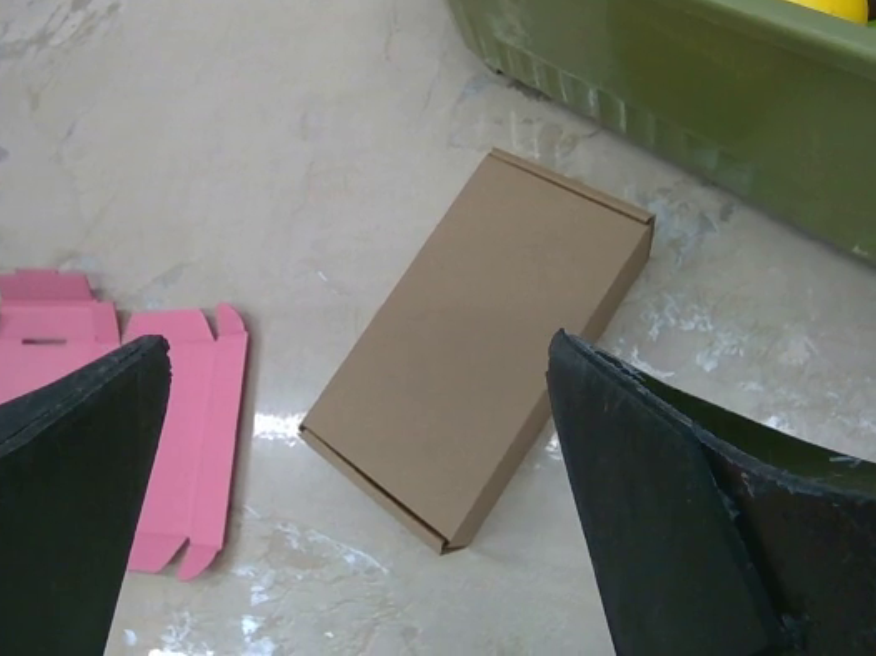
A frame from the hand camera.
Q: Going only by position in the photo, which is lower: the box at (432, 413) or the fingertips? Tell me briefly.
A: The box at (432, 413) is lower in the photo.
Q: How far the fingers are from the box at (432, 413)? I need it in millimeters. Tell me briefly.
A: 169 mm away.
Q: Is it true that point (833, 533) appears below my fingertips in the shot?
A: Yes.
